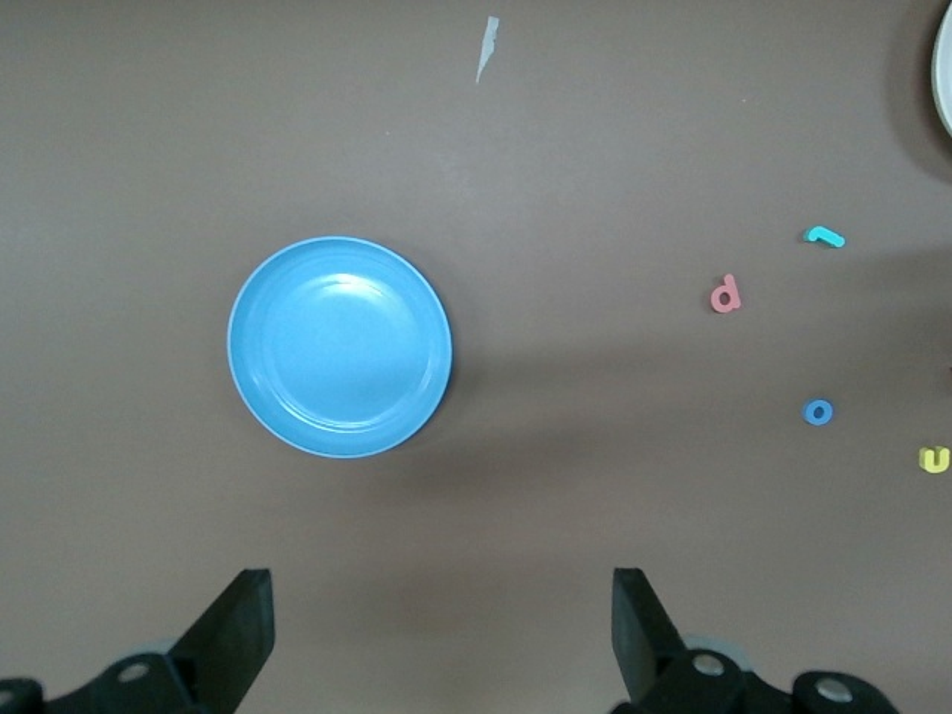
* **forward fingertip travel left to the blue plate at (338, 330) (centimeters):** 36.5
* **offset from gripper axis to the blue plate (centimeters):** left 11.9 / up 6.0
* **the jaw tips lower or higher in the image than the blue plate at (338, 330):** lower
